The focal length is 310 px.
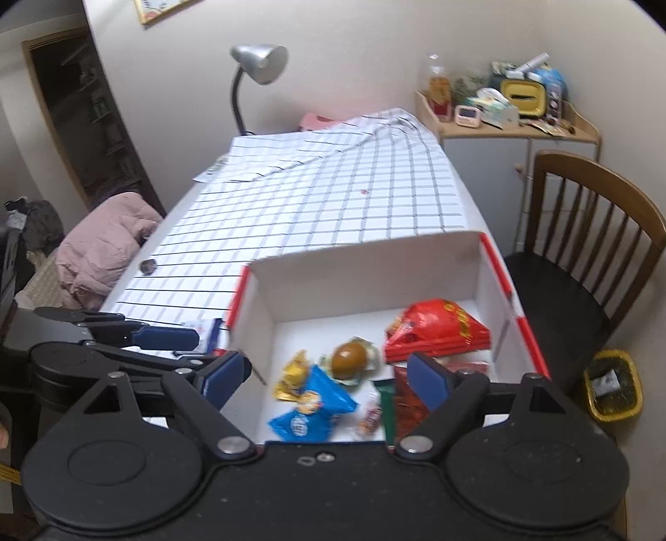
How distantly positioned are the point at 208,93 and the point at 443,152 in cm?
93.6

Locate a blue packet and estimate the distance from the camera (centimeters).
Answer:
(312,412), 27.7 centimeters

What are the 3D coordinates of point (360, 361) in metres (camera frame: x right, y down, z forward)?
(0.036, 0.083, 0.327)

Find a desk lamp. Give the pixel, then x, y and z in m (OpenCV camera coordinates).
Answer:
(258, 63), at (-0.193, -0.622, 0.694)

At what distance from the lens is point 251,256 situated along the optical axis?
560mm

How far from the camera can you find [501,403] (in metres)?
0.079

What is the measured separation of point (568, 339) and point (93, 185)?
4.139 meters

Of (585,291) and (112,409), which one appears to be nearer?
(112,409)

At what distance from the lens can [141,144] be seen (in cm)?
116.6

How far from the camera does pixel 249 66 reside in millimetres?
725

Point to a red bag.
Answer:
(437,329)

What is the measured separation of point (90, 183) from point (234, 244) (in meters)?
3.448

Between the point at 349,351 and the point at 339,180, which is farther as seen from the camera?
the point at 339,180

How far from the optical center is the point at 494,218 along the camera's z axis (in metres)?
0.922

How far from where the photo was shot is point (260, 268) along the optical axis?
361mm

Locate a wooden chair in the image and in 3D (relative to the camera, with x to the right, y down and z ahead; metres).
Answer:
(583, 250), at (0.778, -0.104, 0.699)

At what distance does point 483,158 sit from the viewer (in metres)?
0.783

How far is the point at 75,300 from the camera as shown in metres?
1.007

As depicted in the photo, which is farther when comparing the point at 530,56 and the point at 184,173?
the point at 184,173

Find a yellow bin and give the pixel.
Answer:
(612, 383)

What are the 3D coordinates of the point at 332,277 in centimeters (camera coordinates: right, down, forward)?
(0.6, -0.8, 36.7)

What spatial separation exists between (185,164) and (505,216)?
4.386ft
